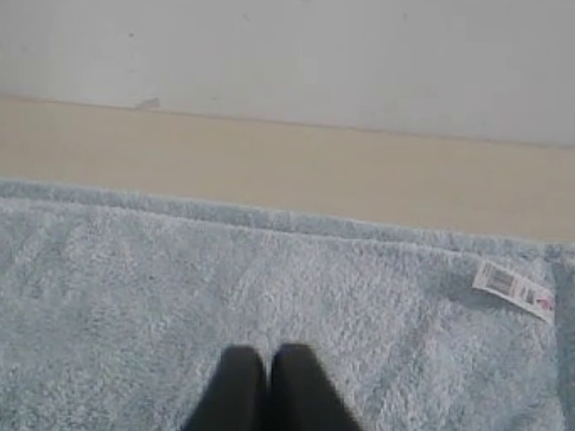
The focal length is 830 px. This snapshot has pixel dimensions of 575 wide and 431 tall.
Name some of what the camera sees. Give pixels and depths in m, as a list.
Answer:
- label (516, 288): 0.480 m

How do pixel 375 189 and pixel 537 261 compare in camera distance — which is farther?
pixel 375 189

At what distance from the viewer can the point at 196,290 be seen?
0.48 meters

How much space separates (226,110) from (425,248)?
10.26 inches

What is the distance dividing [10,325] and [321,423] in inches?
15.26

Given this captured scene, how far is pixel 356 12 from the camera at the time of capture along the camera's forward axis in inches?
25.47

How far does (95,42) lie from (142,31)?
1.78 inches

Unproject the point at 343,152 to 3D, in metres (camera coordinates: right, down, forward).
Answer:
(0.044, -0.050, 0.656)

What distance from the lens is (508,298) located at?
0.47 m

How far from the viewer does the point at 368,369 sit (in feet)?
1.38

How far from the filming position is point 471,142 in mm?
677

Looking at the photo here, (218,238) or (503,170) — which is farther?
(503,170)

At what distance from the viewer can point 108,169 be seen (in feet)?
2.04

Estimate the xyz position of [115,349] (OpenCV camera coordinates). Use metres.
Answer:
(-0.089, 0.069, 0.433)

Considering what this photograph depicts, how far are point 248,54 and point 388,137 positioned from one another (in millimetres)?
134

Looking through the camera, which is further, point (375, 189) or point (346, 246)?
point (375, 189)

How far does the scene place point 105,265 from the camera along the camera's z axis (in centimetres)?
50.0

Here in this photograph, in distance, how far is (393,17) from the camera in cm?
64.3
